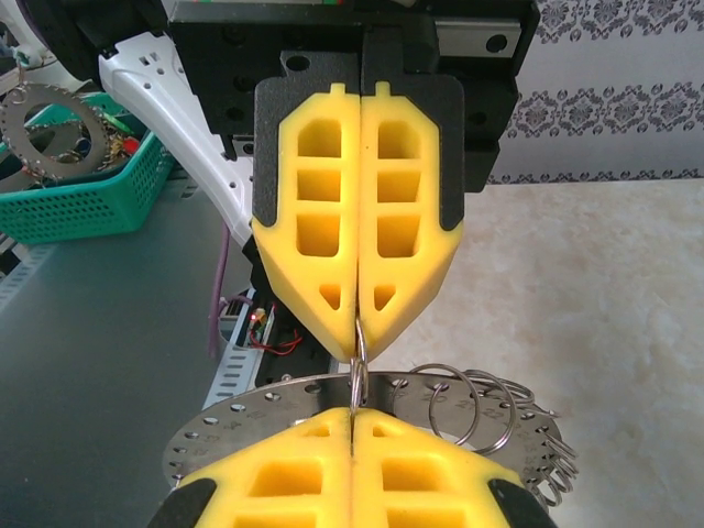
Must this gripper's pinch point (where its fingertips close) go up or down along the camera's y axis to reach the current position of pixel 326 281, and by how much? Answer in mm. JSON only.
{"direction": "up", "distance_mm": 32}

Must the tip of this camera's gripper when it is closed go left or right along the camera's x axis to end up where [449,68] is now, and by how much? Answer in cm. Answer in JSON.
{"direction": "right", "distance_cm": 3.0}

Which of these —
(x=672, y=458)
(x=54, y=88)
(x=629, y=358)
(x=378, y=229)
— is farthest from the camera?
(x=54, y=88)

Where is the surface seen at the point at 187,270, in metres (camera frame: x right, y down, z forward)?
(-0.219, 0.002, 0.575)

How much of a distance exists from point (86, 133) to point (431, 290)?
0.733 m

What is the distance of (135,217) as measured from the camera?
63.2 centimetres

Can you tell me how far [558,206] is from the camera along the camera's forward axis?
57.9 cm

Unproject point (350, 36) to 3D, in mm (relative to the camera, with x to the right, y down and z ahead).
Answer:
(-1, -61, 113)

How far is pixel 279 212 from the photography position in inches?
3.99

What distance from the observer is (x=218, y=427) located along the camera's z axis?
131mm

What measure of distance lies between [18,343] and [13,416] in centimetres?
11.0

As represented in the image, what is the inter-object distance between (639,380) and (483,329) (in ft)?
0.476

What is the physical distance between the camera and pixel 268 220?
10.1 cm

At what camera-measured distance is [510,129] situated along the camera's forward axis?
0.640 m

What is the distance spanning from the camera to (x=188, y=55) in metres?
0.120

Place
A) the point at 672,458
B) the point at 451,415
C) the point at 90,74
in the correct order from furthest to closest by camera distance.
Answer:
the point at 90,74
the point at 672,458
the point at 451,415

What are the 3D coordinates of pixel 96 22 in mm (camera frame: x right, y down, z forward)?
(-209, -201, 350)

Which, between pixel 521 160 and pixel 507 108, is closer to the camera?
pixel 507 108

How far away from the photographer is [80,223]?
0.624 meters

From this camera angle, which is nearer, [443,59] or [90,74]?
[443,59]

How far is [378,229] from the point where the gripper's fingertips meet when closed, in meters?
0.047

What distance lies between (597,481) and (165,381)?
0.411 meters

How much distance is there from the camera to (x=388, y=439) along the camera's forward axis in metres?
0.076

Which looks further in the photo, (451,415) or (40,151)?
(40,151)

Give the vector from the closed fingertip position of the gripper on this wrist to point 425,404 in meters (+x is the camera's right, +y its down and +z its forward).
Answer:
(0.021, 0.004, 0.033)

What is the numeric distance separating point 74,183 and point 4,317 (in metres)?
0.204

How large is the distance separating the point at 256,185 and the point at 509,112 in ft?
0.299
